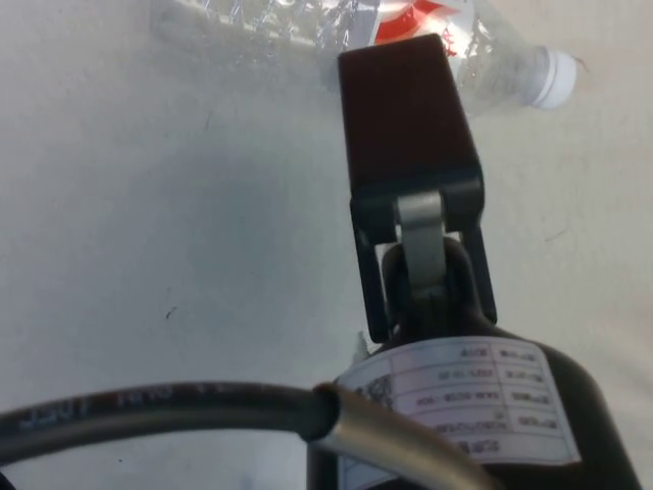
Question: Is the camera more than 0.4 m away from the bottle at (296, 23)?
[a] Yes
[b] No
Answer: [b] No

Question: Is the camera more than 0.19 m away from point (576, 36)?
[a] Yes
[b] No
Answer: [a] Yes

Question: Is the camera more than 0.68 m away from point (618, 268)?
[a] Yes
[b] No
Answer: [b] No

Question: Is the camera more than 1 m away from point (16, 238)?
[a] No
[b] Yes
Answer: [a] No

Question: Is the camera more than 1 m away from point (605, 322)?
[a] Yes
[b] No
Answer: [b] No

